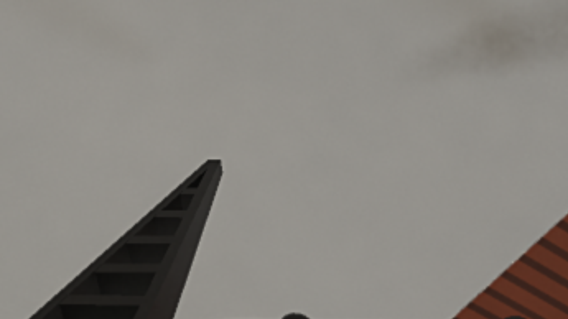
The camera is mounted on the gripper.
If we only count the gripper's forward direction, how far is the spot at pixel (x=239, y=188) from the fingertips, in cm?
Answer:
2.8 cm ahead.
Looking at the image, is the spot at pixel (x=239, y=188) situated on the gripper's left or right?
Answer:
From what I can see, left.
